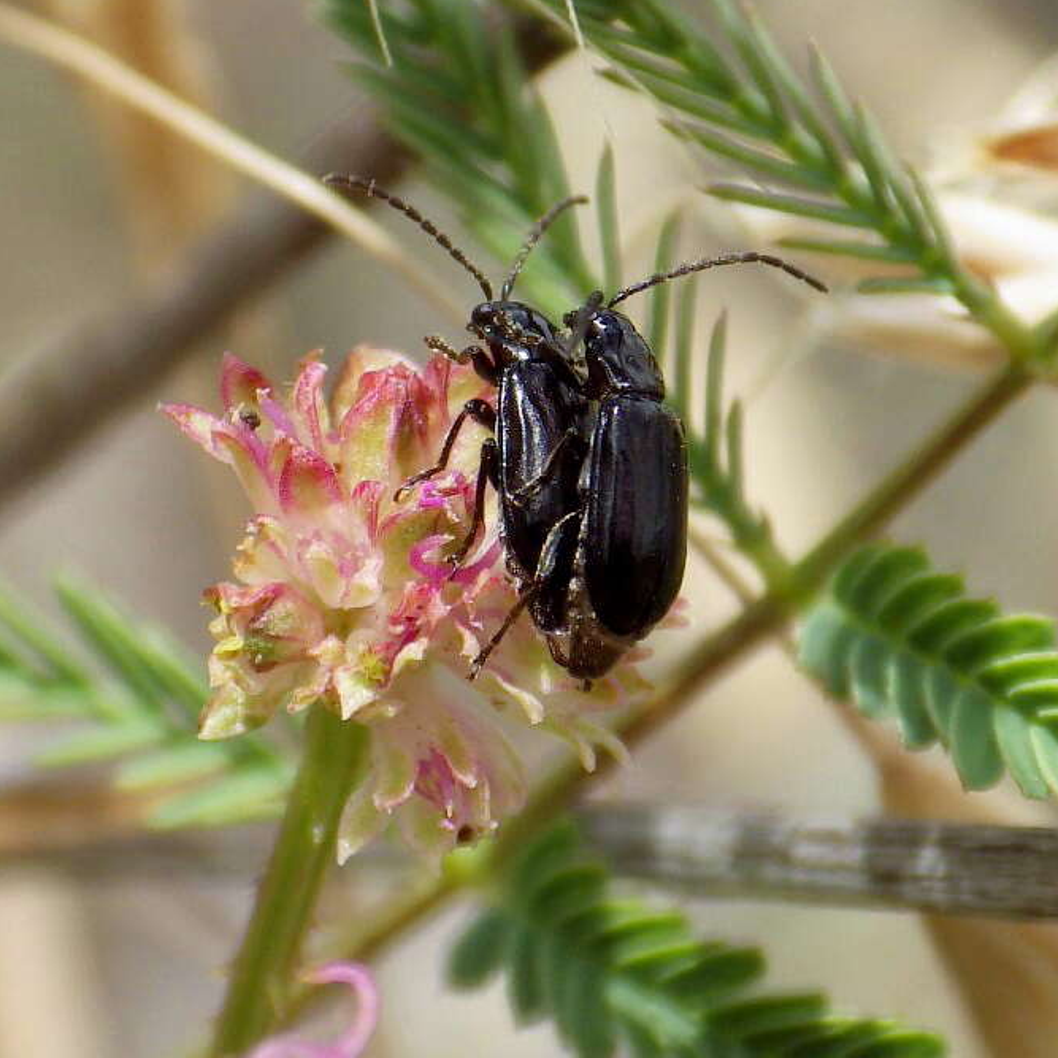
**Question:** How far back from the lens is the mating beetle pair?
Options: 8 cm | 6 cm
**Answer:** 6 cm

**Question:** Tell me the distance between the camera and the pink and white flower at (x=381, y=598).
Options: 7 cm | 5 cm
**Answer:** 5 cm

**Question:** What's the camera depth reading for the green stem at (x=698, y=667)?
Options: 6 cm | 8 cm
**Answer:** 6 cm

**Question:** How far off is the surface at (x=292, y=646) from whoever took this picture?
Options: 1 cm | 4 cm | 10 cm | 2 cm
**Answer:** 4 cm

**Question:** what is distance of the surface at (x=456, y=75) to the camera
Options: 2 cm | 1 cm | 3 cm | 5 cm
**Answer:** 5 cm

**Question:** Please report the distance between the lens and the surface at (x=311, y=697).
Options: 10 cm | 4 cm
**Answer:** 4 cm

**Question:** From this vantage point, how far off is the surface at (x=989, y=733)?
Options: 17 cm | 5 cm | 32 cm | 9 cm
**Answer:** 5 cm

